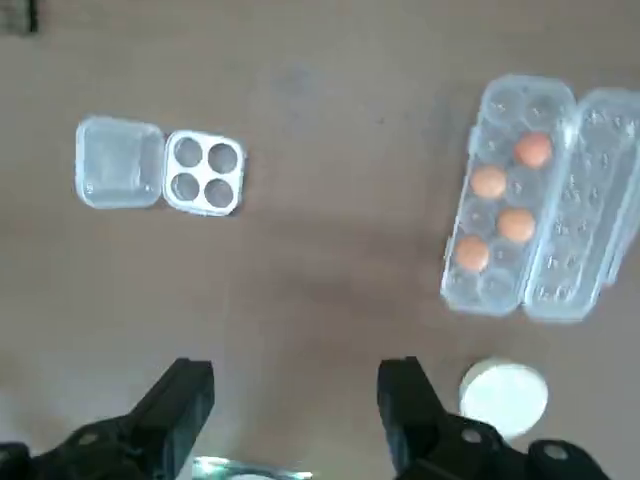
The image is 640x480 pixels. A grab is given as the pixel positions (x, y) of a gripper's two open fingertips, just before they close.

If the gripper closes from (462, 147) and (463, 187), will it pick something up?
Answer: No

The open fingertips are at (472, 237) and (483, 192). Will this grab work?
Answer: No

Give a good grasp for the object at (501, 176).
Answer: [[478, 205], [490, 158]]

